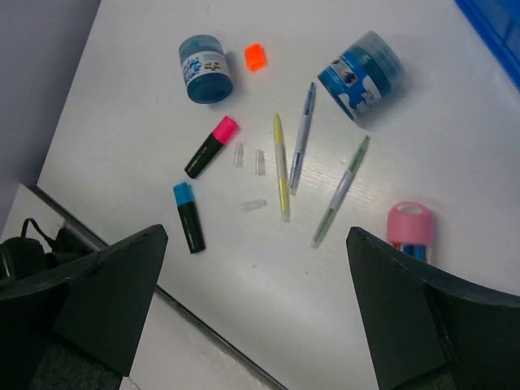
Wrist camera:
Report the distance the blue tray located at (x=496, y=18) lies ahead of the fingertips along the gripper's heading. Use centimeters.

Approximately 22.5 centimeters

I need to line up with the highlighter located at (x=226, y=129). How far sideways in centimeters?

5.3 centimeters to the left

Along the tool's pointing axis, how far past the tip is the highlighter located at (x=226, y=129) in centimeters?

Approximately 27.3 centimeters

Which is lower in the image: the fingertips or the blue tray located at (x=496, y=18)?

The fingertips

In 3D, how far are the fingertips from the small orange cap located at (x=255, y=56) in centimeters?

Approximately 36.3 centimeters

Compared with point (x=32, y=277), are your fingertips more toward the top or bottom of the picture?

Top

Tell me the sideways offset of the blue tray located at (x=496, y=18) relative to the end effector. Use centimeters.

21.2 centimeters to the right

